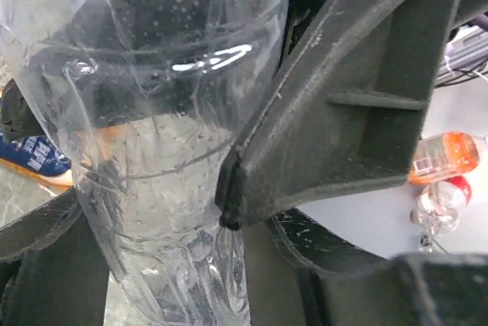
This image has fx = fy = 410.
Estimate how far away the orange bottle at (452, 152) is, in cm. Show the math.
True size ≈ 8.9 cm
Endpoints: (447, 132), (459, 174)
Apparent size = √((459 − 447)² + (174 − 132)²) = 44 px
Distance = focal length × true size / apparent size = 410 × 8.9 / 44 = 82.9 cm
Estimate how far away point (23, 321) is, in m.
0.068
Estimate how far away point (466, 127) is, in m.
1.028
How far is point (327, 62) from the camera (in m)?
0.080
